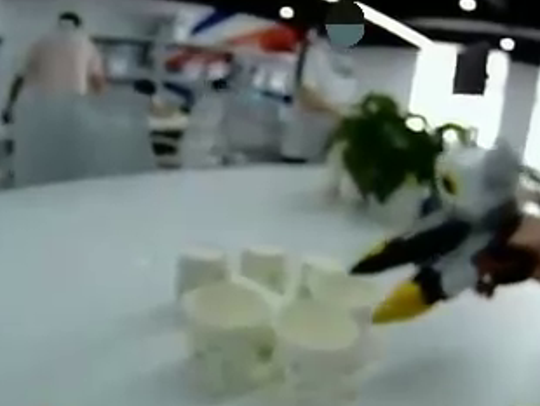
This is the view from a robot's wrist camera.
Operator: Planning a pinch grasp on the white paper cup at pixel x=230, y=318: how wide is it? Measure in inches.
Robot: Around 3 inches, I'd say.
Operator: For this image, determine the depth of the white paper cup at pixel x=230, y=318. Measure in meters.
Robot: Estimated at 0.29 meters.
